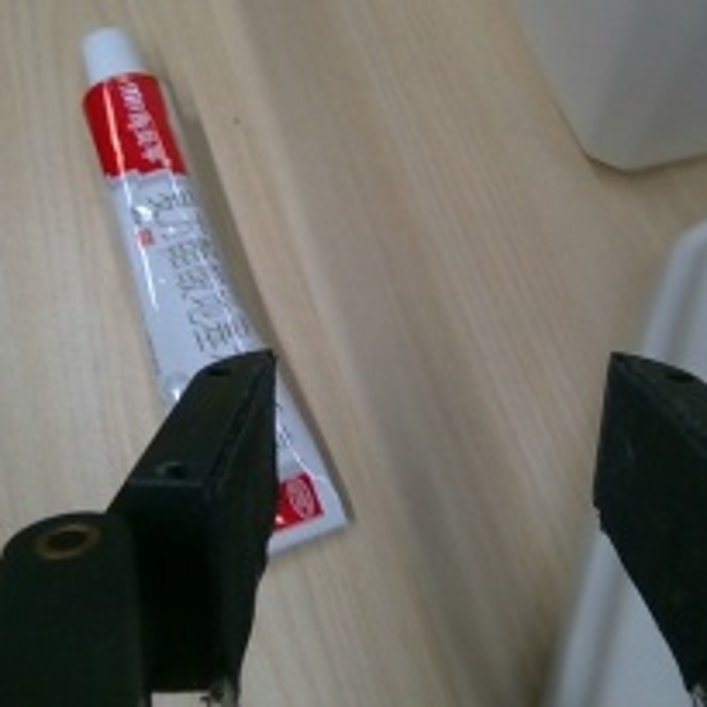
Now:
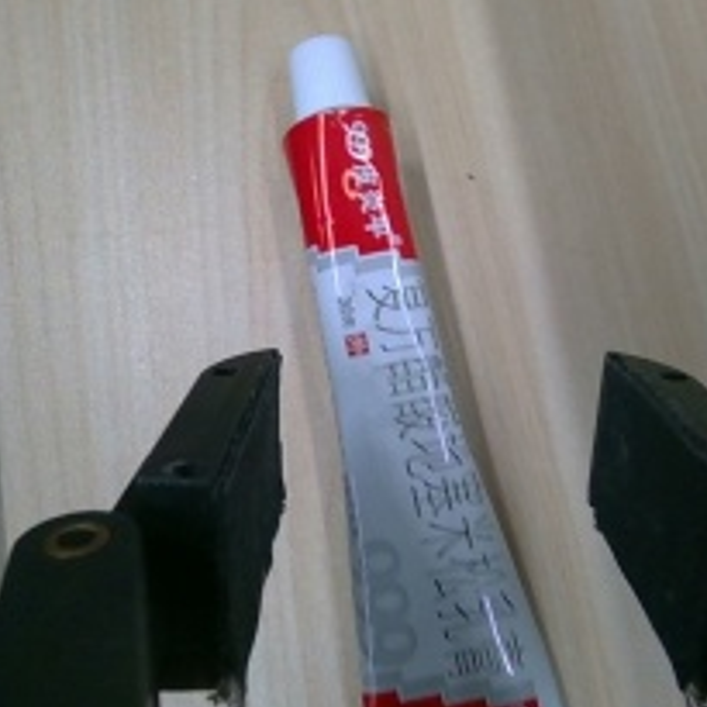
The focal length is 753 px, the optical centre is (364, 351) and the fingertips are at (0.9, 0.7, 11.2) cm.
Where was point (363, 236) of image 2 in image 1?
[142, 162]
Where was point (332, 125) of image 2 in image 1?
[113, 88]
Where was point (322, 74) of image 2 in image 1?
[106, 54]
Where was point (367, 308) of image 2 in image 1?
[151, 214]
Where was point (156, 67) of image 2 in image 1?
out of view
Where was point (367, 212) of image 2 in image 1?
[143, 145]
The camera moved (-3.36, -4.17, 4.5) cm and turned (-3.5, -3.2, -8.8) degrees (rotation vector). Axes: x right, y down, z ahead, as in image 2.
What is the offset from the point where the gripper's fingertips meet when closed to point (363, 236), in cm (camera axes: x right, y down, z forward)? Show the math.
Match in image 1: (142, 162)
Lens distortion: small
With the camera's turn undone = (142, 162) rotated by (3.5, 3.2, 8.8) degrees = (218, 86)
Shift in y = 86 − 236 = -150 px
Pixels from centre = 86 − 351 = -265 px
Depth = (focal length × move down − pixels from centre × move ahead) ÷ shift = (753 × (-4.17) − (-265) × 4.5) ÷ (-150) = (-3140.01 − (-1192.5)) ÷ (-150) = -1947.51 ÷ (-150) = 13.0 cm
Right of the camera = (x − centre x) × depth ÷ focal length = (363 − 364) × 13.0 ÷ 753 = 0.0 cm
Down from the camera = (y − centre y) × depth ÷ focal length = (236 − 351) × 13.0 ÷ 753 = -2.0 cm
From the fingertips = (right, down, depth) − fingertips = (0.0, -2.0, 13.0) − (0.9, 0.7, 11.2) = (-0.9, -2.7, 1.8) cm
Would closing now pinch that exact spot? no
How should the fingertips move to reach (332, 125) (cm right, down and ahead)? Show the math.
Match in image 1: (113, 88)
Lens distortion: small
With the camera's turn undone = (113, 88) rotated by (3.5, 3.2, 8.8) degrees = (200, 7)
Shift in x = 200 − 332 = -132 px
Pixels from centre = 200 − 364 = -164 px
Depth = (focal length × move right − pixels from centre × move ahead) ÷ shift = (753 × (-3.36) − (-164) × 4.5) ÷ (-132) = (-2530.08 − (-738)) ÷ (-132) = -1792.08 ÷ (-132) = 13.6 cm
Right of the camera = (x − centre x) × depth ÷ focal length = (332 − 364) × 13.6 ÷ 753 = -0.6 cm
Down from the camera = (y − centre y) × depth ÷ focal length = (125 − 351) × 13.6 ÷ 753 = -4.1 cm
From the fingertips = (right, down, depth) − fingertips = (-0.6, -4.1, 13.6) − (0.9, 0.7, 11.2) = (-1.5, -4.8, 2.4) cm
Would closing now pinch that exact spot? no
